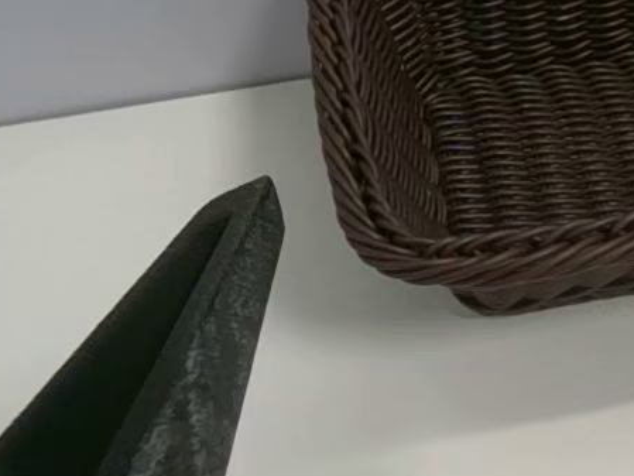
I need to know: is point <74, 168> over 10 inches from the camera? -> yes
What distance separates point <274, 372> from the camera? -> The depth is 15.6 inches.
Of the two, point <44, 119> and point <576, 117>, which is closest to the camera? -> Going with point <576, 117>.
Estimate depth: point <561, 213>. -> Its depth is about 15.5 inches.
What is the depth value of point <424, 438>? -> Somewhere near 14.3 inches.
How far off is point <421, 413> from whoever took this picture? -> Somewhere near 14.5 inches.
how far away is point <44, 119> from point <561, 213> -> Best guess: 10.7 inches.
